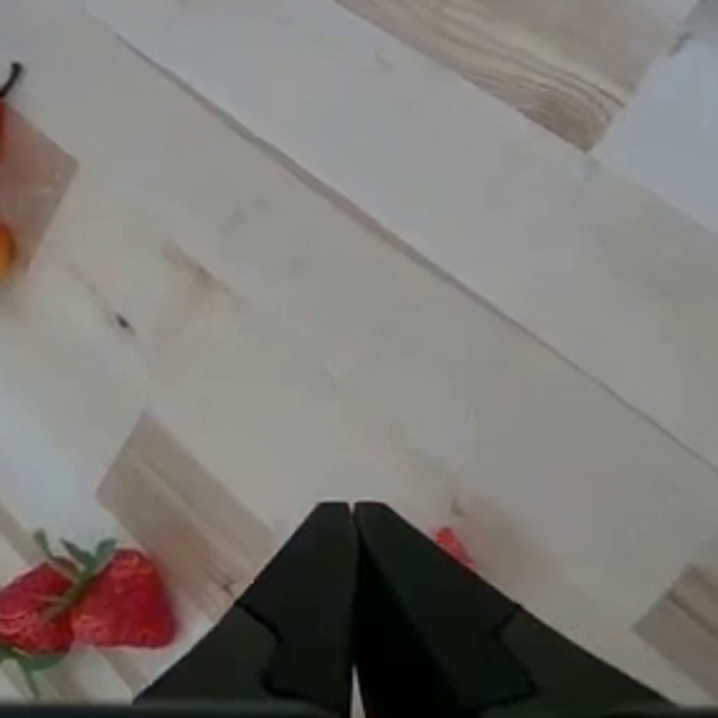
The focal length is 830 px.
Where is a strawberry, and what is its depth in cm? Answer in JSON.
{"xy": [117, 615], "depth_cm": 25.7}
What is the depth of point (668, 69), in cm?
19.6
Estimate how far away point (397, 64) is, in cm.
23.0
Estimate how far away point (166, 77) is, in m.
0.270
